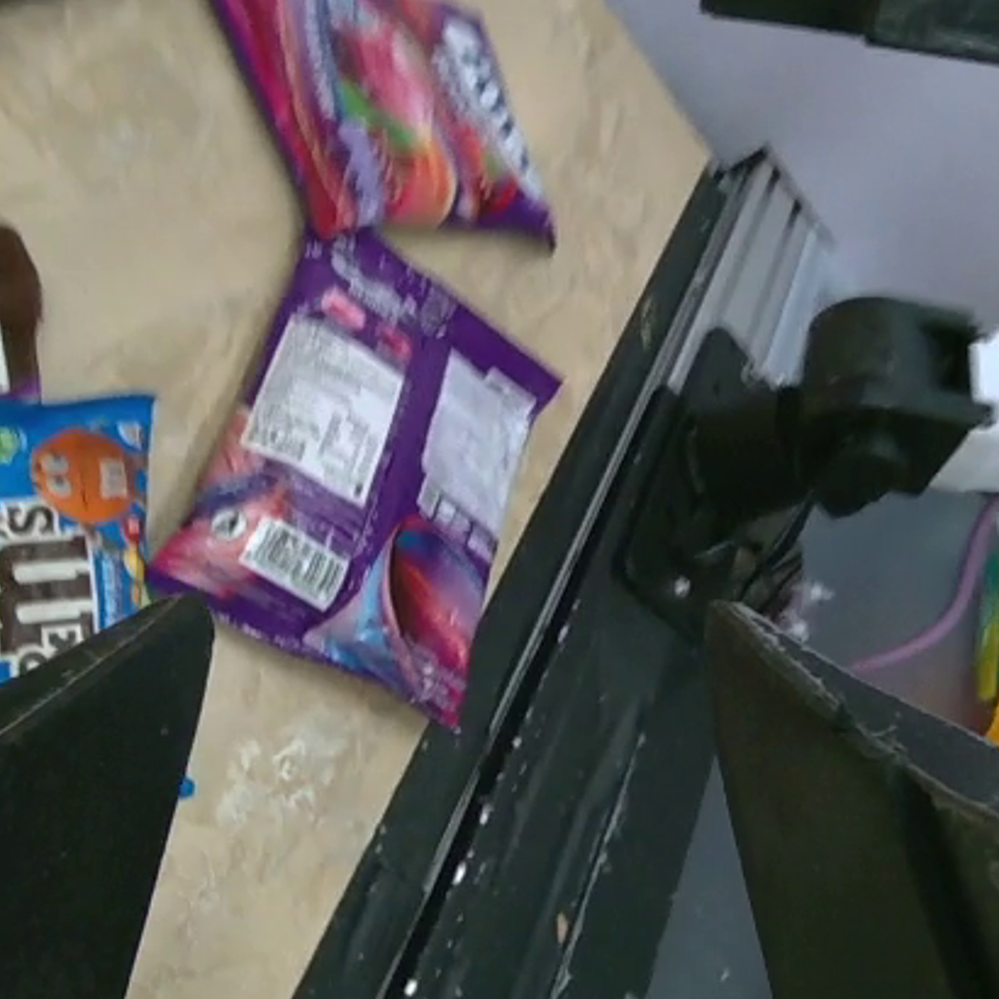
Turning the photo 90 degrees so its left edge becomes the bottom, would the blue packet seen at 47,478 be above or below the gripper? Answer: below
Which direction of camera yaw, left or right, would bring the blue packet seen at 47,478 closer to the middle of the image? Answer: left
